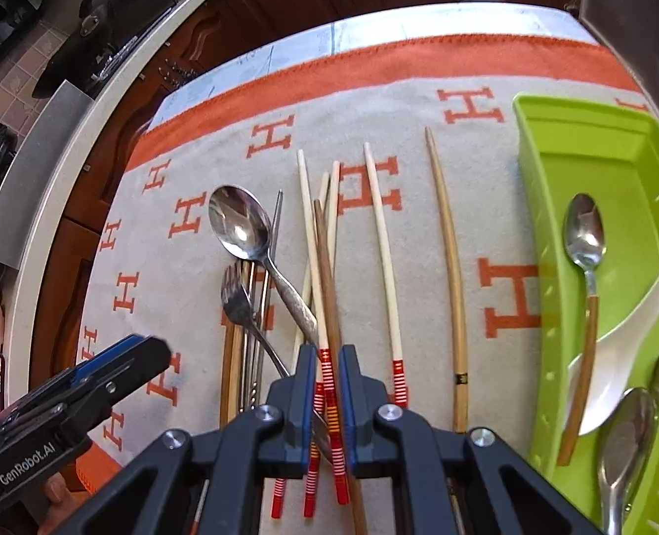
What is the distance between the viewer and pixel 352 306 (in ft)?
0.57

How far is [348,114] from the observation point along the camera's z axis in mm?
229

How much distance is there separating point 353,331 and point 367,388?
0.248ft

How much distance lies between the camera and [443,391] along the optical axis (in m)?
0.14

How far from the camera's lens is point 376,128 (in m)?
0.21

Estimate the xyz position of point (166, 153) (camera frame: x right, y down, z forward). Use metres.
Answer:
(-0.210, -0.149, 0.330)

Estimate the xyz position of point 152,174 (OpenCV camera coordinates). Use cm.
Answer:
(-22.5, -12.0, 32.7)

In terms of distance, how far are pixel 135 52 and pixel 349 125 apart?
56.7 cm

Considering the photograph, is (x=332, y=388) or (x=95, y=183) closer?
(x=332, y=388)

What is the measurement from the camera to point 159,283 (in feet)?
0.82

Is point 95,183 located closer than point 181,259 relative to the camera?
No

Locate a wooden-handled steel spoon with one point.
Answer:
[584, 242]

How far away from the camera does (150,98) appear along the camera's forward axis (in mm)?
480

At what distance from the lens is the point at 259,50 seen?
351 mm

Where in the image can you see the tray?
(621, 152)

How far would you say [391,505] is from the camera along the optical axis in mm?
127

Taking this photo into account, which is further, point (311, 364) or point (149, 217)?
point (149, 217)

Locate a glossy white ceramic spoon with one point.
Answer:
(630, 350)

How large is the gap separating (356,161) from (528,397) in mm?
188

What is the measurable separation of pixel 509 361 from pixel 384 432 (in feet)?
0.32
